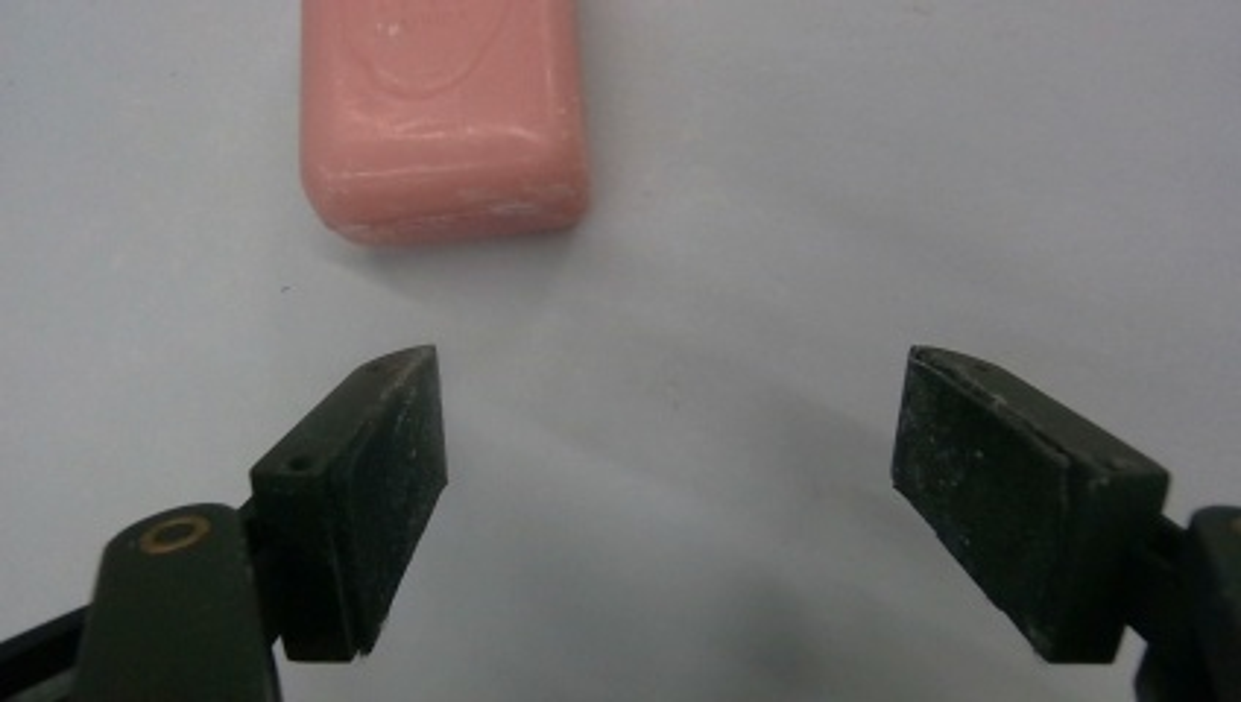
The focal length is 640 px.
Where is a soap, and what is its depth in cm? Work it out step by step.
Position in the image: (440, 115)
Edge pixels: (302, 121), (583, 121)
Size in the image = 583 − 302 = 281 px
Physical size ≈ 5.0 cm
Depth = focal length × physical size ÷ size in the image = 640 × 5.0 ÷ 281 = 11.4 cm
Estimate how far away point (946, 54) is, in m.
0.134
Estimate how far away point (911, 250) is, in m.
0.128
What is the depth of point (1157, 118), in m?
0.128
